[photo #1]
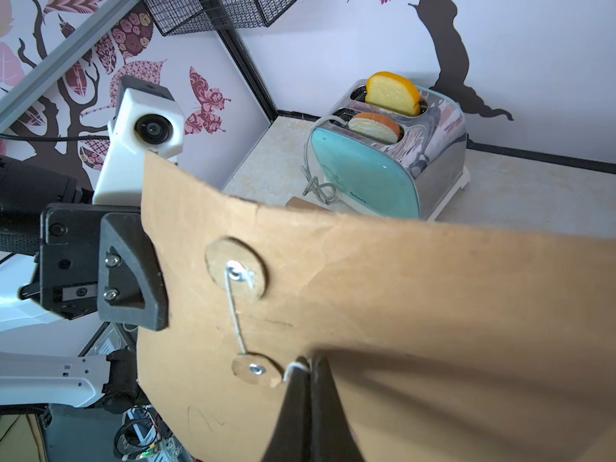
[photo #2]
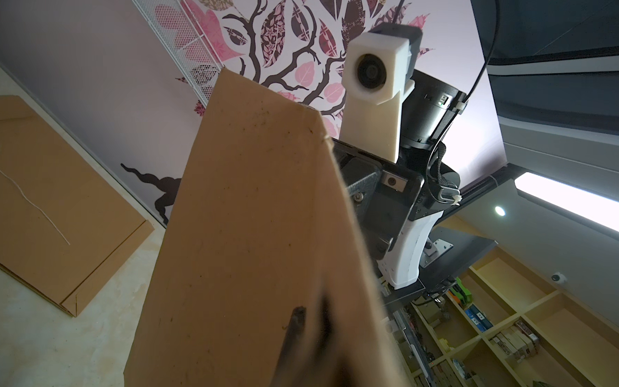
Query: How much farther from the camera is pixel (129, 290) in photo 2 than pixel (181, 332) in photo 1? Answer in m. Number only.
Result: 0.284
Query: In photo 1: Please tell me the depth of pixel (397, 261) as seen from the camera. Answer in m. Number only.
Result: 0.068
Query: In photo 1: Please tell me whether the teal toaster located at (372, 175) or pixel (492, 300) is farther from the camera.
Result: teal toaster located at (372, 175)
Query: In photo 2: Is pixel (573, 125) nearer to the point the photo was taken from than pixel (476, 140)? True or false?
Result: False
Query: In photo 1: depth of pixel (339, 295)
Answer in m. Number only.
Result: 0.084
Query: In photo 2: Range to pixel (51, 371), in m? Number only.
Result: 0.291
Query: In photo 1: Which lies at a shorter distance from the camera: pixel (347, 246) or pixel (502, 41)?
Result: pixel (347, 246)
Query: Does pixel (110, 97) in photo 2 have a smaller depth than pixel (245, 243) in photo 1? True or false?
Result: False
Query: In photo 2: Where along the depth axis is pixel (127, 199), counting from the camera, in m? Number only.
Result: 0.530
